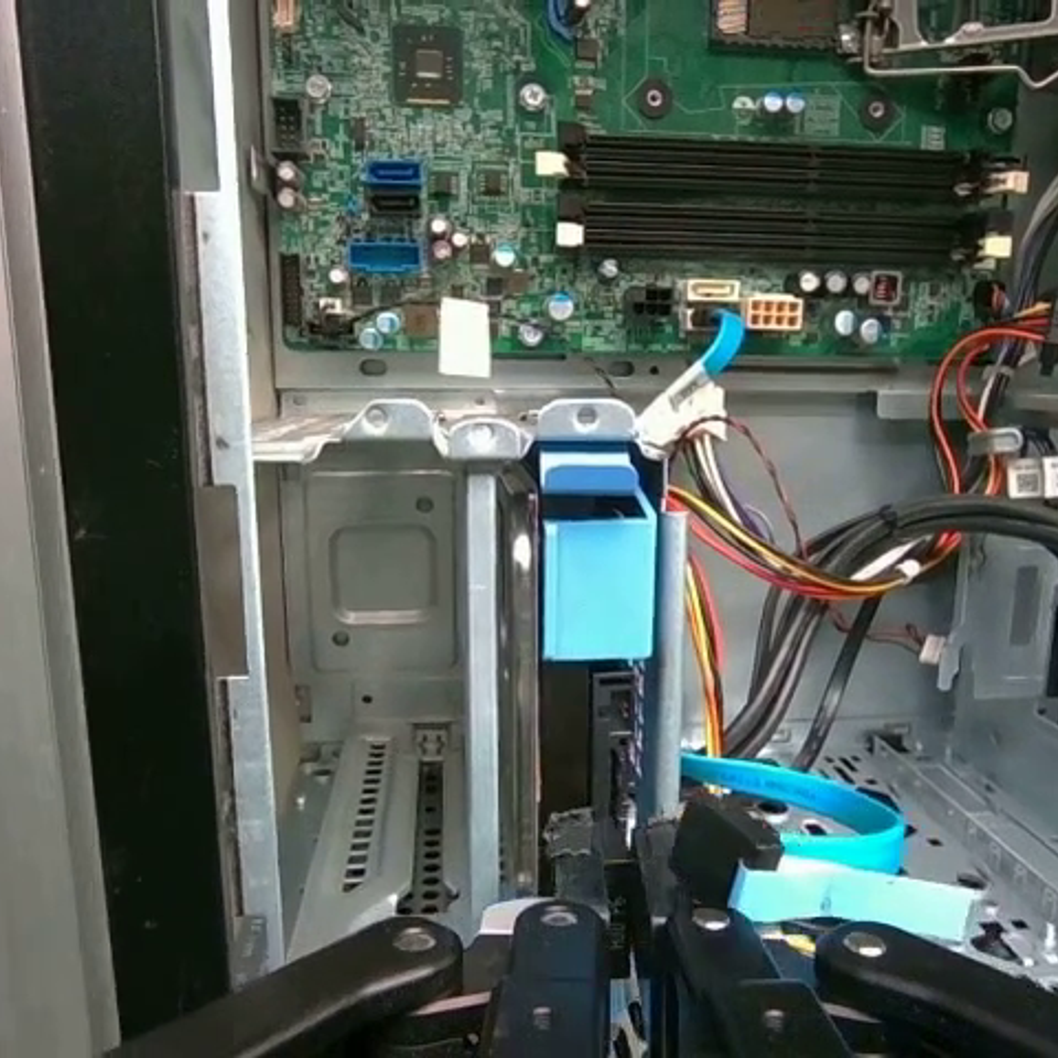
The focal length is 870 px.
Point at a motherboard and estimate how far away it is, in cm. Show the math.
Position in the image: (607, 170)
Opposite edges: (272, 179), (1023, 179)
Span in pixels = 1023 - 272 = 751 px
Actual span ≈ 24.0 cm
Distance from the camera = focal length × actual span / span in pixels = 870 × 24.0 / 751 = 27.8 cm
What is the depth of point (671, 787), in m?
0.18
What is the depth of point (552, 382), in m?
0.30
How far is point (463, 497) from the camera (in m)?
0.16
